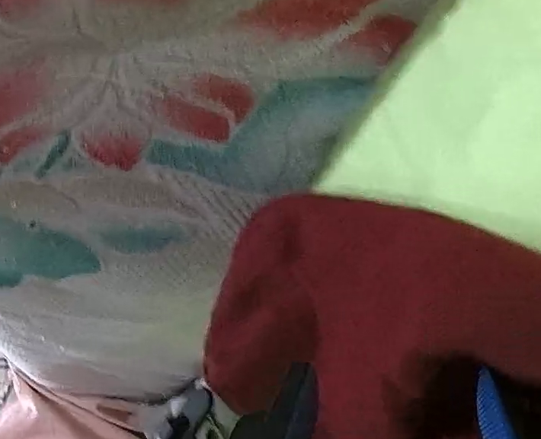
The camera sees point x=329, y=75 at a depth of 0.193 metres.
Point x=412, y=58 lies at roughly 0.157 metres from the camera.
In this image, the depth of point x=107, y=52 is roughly 0.173 metres.
